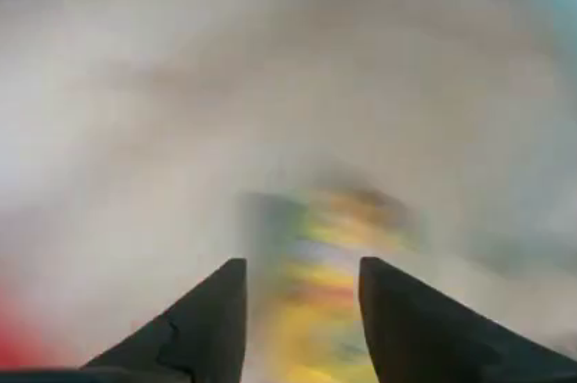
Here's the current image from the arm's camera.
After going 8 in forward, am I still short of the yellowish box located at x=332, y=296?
no
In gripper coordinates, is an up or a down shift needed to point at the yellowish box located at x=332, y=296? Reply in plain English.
In the end effector's frame, the vertical direction toward the yellowish box located at x=332, y=296 is down.
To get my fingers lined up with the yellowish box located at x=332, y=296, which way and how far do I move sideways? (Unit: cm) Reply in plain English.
The lateral offset of the yellowish box located at x=332, y=296 from the gripper fingertips is 2.3 cm to the right.
